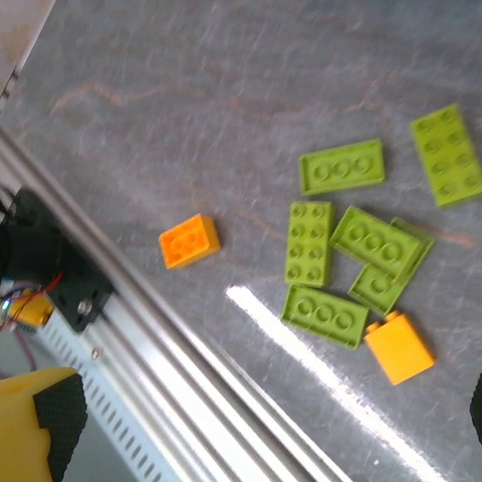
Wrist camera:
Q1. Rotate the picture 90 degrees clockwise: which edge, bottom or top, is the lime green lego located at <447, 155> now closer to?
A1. bottom

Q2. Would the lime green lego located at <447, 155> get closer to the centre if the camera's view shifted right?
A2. yes

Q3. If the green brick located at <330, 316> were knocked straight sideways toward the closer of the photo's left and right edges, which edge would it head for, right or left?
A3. right

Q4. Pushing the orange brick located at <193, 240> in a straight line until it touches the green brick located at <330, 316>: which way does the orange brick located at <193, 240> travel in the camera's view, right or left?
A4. right

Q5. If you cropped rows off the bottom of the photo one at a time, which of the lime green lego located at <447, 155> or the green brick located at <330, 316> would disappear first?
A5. the green brick

